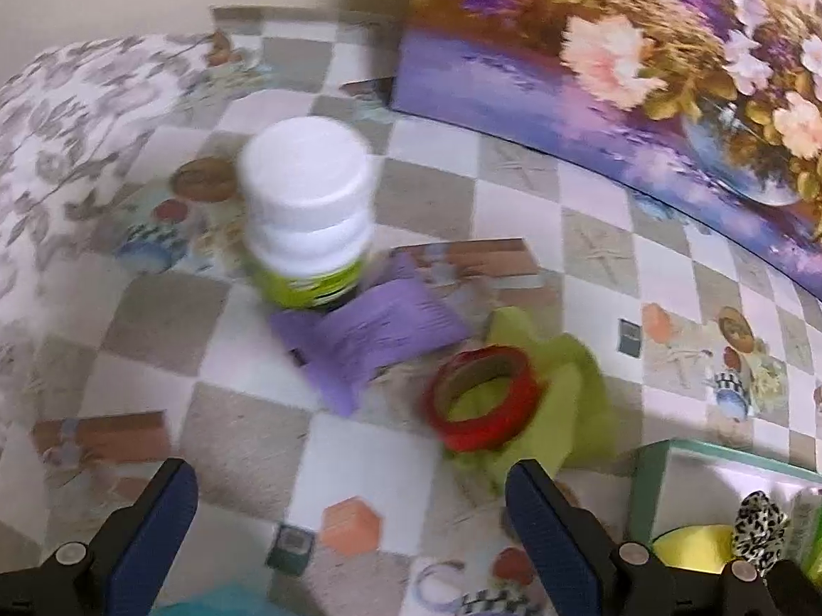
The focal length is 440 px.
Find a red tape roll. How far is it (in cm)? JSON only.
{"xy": [475, 366], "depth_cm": 21.4}
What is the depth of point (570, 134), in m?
0.281
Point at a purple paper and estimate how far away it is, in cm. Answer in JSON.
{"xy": [395, 322], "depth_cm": 21.1}
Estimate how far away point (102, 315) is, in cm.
23.7
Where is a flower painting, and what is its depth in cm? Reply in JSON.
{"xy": [550, 40], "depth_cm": 22.8}
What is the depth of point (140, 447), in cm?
21.1
